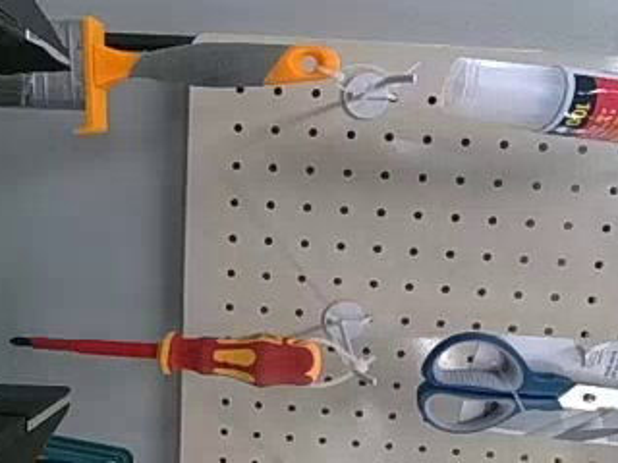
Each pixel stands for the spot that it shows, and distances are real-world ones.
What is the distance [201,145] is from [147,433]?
0.943 feet

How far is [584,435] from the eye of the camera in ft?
1.202

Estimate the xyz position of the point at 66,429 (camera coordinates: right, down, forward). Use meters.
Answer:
(-0.243, 0.199, 0.396)

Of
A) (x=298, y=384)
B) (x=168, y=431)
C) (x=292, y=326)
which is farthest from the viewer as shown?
(x=168, y=431)

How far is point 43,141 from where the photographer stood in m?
0.351

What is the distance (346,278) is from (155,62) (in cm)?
21.2

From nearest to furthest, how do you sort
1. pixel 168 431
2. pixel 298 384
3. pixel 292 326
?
pixel 298 384
pixel 292 326
pixel 168 431

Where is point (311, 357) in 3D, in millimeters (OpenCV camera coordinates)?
(1, 77, 254)

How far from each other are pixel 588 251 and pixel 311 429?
26.9 centimetres

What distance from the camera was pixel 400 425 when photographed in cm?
36.8

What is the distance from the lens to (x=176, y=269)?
0.371m

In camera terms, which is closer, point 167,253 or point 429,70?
point 429,70

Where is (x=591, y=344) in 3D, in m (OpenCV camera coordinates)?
(0.229, 0.092, 0.357)

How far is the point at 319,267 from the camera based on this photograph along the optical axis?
0.343 m

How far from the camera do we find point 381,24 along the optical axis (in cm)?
34.3

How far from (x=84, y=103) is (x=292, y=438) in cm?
31.5

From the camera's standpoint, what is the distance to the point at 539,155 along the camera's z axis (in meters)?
0.333

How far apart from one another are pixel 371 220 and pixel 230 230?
113 mm

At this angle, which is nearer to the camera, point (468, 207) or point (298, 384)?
point (298, 384)

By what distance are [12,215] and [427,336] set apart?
1.256 feet

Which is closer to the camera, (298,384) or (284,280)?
(298,384)

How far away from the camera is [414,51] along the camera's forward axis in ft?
1.061

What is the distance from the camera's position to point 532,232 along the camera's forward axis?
343mm
